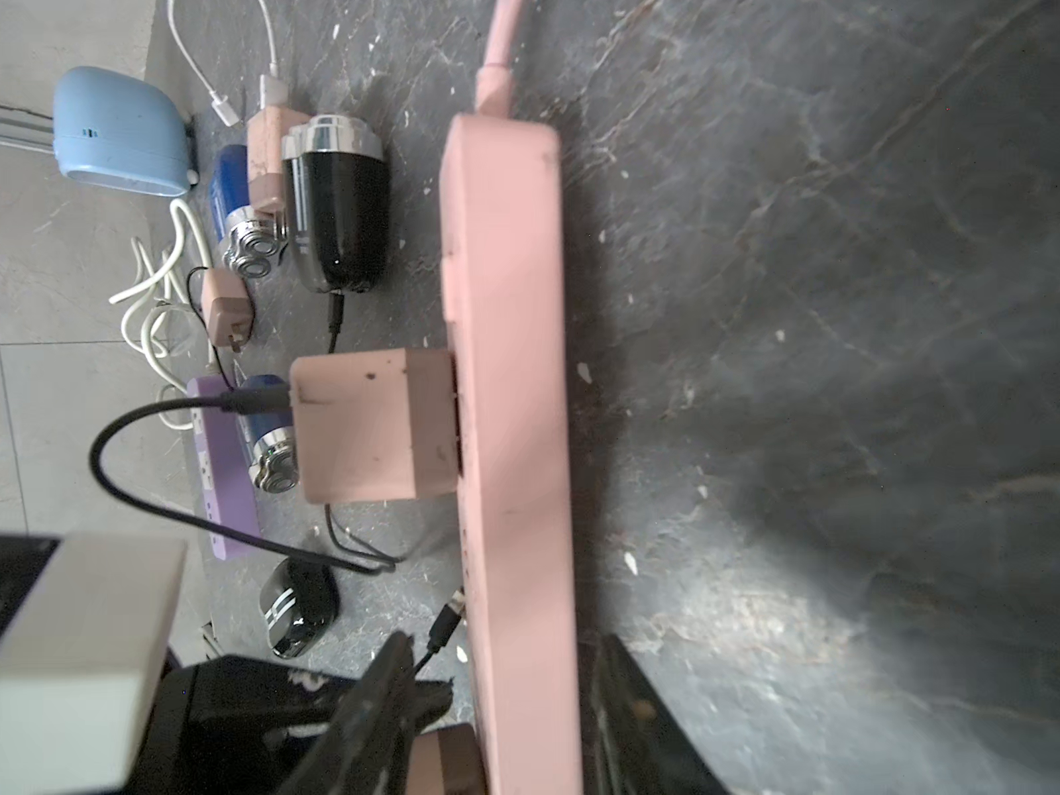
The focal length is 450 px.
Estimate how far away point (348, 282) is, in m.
0.207
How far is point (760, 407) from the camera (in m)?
0.108
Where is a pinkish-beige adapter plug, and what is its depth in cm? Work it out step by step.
Position in the image: (224, 293)
Edges: (201, 309), (252, 309)
Span in the image = 252 - 201 = 51 px
Real span ~ 3.9 cm
Depth = focal length * real span / span in the image = 450 * 3.9 / 51 = 34.4 cm
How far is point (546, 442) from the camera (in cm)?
11.5
